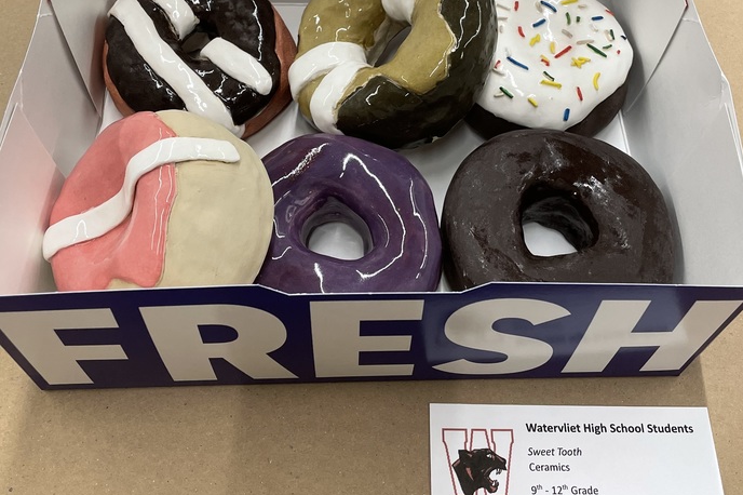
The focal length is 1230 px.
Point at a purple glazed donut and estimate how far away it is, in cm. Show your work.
Location: (356, 204)
Opposite edges: (268, 175), (441, 262)
Span in the image = √((441 − 268)² + (262 − 175)²) = 194 px
True span ≈ 7.1 cm
Distance = focal length × true span ÷ span in the image = 1230 × 7.1 ÷ 194 = 45.0 cm
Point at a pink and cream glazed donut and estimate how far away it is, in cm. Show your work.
Location: (160, 208)
Opposite edges: (45, 233), (269, 183)
Span in the image = √((269 − 45)² + (233 − 183)²) = 230 px
True span ≈ 7.8 cm
Distance = focal length × true span ÷ span in the image = 1230 × 7.8 ÷ 230 = 41.7 cm
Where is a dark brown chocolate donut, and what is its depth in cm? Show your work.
Location: (556, 202)
Opposite edges: (444, 204), (672, 224)
Span in the image = √((672 − 444)² + (224 − 204)²) = 229 px
True span ≈ 8.4 cm
Distance = focal length × true span ÷ span in the image = 1230 × 8.4 ÷ 229 = 45.1 cm
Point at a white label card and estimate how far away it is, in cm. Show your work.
Location: (575, 469)
Opposite edges: (431, 462), (719, 476)
Span in the image = √((719 − 431)² + (476 − 462)²) = 288 px
True span ≈ 10.0 cm
Distance = focal length × true span ÷ span in the image = 1230 × 10.0 ÷ 288 = 42.7 cm
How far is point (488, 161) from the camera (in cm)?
45.7
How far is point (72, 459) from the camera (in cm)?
42.3
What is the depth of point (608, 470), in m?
0.425
